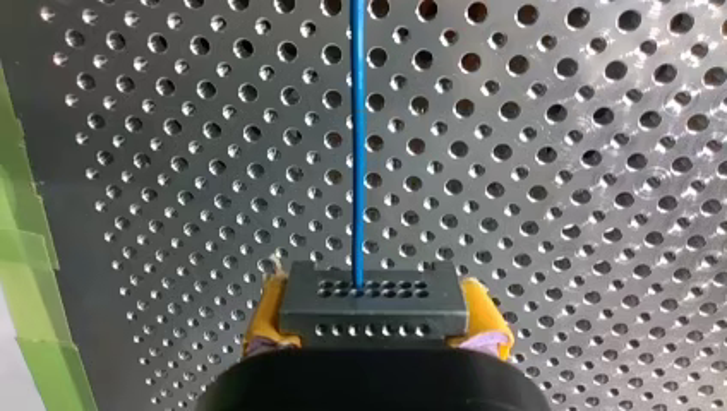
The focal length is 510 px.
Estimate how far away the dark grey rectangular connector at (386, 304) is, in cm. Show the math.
Real size ≈ 4.0 cm
Edge pixels: (282, 304), (465, 304)
Apparent size = 465 - 282 = 183 px
Distance from the camera = focal length · real size / apparent size = 510 · 4.0 / 183 = 11.1 cm
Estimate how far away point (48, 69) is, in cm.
24.8
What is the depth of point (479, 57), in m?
0.223
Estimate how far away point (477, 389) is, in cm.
7.7
